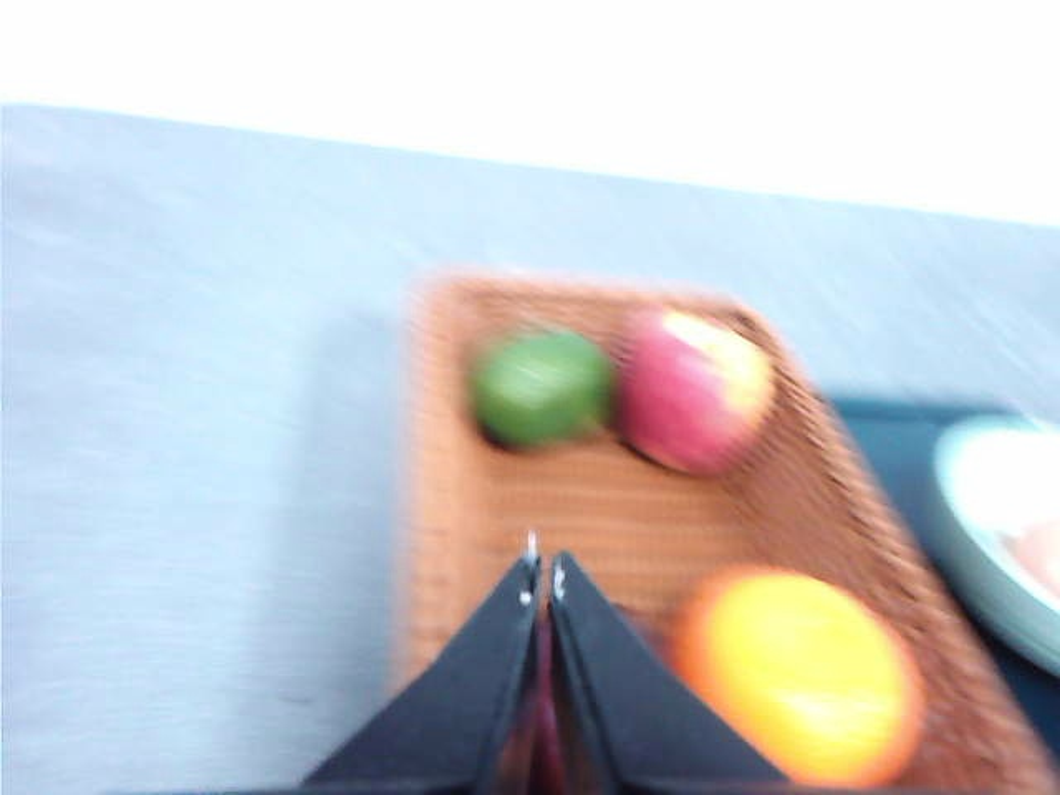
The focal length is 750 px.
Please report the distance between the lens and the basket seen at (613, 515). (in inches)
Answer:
14.2 in from the camera.
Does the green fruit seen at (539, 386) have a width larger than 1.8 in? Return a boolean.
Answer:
True
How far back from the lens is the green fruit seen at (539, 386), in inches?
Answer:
Somewhere near 13.9 in.
